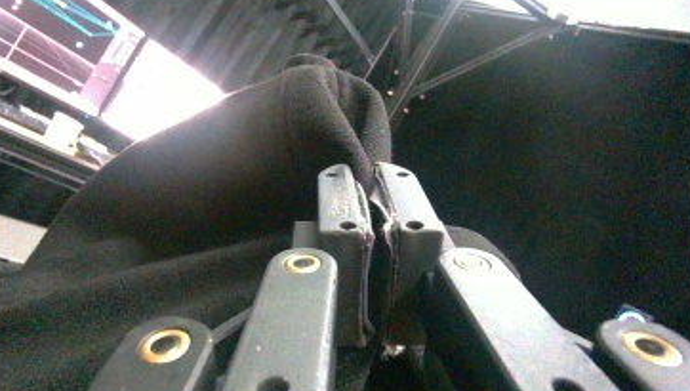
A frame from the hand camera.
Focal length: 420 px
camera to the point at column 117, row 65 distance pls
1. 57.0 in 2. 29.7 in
1
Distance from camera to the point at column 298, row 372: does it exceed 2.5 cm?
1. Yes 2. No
1
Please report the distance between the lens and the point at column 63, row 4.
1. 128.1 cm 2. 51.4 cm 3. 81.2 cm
1
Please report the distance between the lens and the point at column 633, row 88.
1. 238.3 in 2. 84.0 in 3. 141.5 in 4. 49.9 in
4
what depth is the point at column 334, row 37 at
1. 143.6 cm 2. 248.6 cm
2
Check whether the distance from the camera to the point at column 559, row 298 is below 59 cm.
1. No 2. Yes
1
